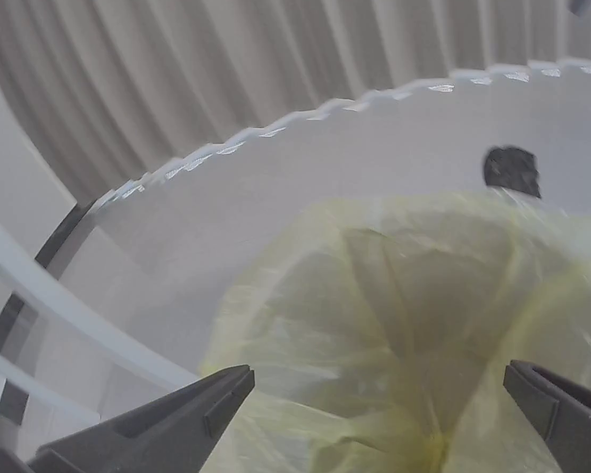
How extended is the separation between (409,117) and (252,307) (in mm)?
883

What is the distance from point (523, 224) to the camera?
5.31 inches

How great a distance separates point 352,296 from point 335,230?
0.055 metres

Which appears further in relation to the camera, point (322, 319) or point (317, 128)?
point (317, 128)

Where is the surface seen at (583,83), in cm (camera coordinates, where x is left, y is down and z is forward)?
(-106.4, -61.5, 58.9)

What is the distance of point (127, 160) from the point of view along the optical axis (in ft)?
4.689

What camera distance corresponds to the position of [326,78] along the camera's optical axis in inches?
42.20

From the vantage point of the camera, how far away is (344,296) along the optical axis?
0.687 ft

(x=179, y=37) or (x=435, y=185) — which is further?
(x=179, y=37)

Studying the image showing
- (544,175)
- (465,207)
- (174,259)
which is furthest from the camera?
(174,259)

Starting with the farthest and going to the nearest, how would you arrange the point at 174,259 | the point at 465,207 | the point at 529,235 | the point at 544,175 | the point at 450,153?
1. the point at 174,259
2. the point at 450,153
3. the point at 544,175
4. the point at 465,207
5. the point at 529,235

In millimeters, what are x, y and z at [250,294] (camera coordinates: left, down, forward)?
(31, 39, 190)

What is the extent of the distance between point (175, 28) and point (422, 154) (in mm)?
1092

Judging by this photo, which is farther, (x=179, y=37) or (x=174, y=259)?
(x=179, y=37)

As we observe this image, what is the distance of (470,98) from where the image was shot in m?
0.781

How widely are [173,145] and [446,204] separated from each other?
141.8cm

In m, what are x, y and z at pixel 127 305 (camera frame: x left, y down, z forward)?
(0.477, 0.188, 0.731)

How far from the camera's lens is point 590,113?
473 mm

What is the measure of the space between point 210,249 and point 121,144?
108.7 cm

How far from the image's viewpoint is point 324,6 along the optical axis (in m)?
0.825

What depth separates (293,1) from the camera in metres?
0.865

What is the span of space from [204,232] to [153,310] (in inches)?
10.16

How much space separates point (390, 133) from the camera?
2.599 feet
